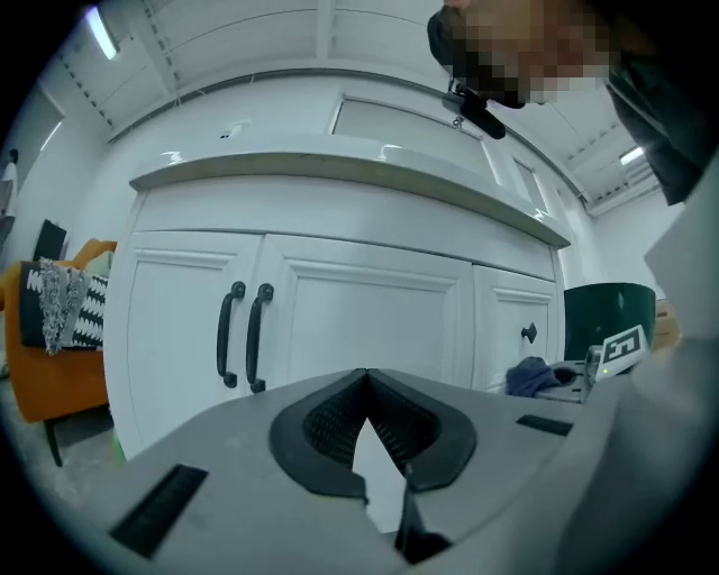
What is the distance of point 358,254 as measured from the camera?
0.666ft

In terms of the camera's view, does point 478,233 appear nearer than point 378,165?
No

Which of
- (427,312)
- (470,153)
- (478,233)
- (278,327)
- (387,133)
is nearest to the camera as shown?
(278,327)

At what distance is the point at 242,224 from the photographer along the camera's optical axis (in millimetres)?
184

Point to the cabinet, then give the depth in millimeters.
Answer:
(372, 315), 197 millimeters

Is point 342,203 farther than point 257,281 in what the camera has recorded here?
Yes

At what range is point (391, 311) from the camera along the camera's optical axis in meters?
0.202

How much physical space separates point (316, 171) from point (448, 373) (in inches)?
12.88

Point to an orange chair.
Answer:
[63, 382]

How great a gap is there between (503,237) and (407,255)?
213mm

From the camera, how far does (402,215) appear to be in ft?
0.734

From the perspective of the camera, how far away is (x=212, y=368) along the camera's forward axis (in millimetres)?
151

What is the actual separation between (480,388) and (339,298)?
0.244m

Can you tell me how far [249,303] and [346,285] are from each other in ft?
0.374

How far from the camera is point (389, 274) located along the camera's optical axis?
205 millimetres

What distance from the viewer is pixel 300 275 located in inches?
7.40

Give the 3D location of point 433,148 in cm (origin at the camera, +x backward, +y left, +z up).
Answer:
(-116.0, -59.5, 119.3)

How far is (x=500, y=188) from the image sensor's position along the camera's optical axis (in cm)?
22.4

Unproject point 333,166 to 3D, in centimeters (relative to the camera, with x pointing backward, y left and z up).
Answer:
(-19.4, 4.0, 15.9)
